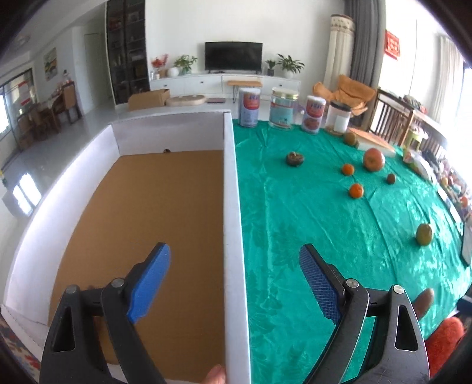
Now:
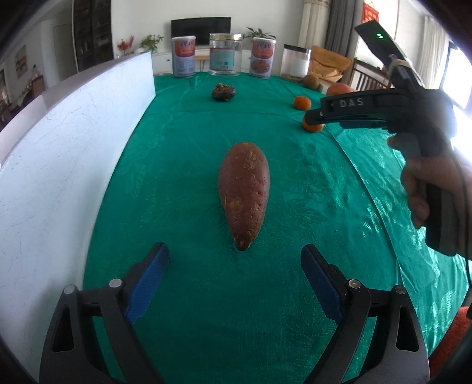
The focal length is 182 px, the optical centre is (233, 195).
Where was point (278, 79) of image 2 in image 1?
[324, 134]
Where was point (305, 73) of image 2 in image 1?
[345, 128]
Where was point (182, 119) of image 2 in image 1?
[272, 184]
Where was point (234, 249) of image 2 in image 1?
hidden
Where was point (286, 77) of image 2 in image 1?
[329, 131]
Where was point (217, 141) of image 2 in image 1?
[303, 209]
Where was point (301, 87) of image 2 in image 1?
[342, 144]
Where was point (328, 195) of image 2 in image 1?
[363, 246]
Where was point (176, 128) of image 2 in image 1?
[272, 194]
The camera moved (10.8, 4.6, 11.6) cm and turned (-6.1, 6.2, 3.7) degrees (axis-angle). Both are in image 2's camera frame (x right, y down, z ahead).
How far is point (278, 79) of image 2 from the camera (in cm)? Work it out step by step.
Same point in image 1: (324, 134)
Lens distortion: too large to triangulate
Depth ~ 43.3 cm
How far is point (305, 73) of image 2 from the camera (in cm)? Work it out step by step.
Same point in image 1: (345, 128)
Lens distortion: too large to triangulate
Depth ~ 42.1 cm
